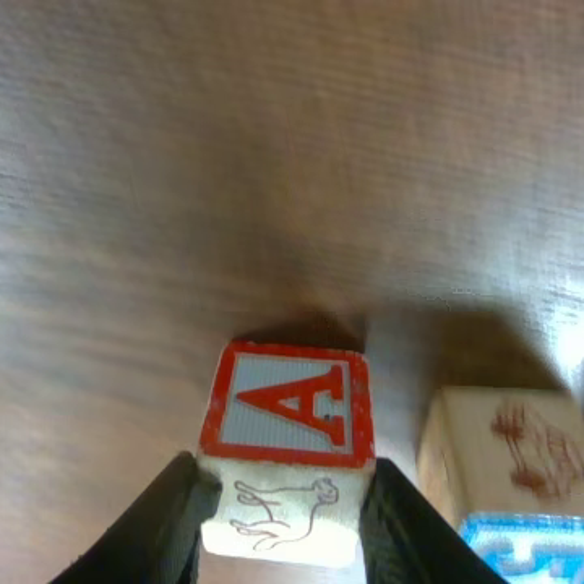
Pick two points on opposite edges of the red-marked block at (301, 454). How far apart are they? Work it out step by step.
Real size ≈ 2.9 cm
Edge pixels: (199, 446), (374, 461)
Size in the image = √((374 − 199)² + (461 − 446)²) = 176 px
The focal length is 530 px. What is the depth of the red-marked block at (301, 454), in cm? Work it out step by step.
Depth = focal length × real size / size in the image = 530 × 2.9 / 176 = 8.7 cm
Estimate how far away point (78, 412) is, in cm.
12.6
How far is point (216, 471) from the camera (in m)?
0.088
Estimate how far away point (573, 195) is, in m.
0.087
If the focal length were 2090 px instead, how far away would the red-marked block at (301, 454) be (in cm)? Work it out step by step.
Depth = focal length × real size / size in the image = 2090 × 2.9 / 176 = 34.4 cm
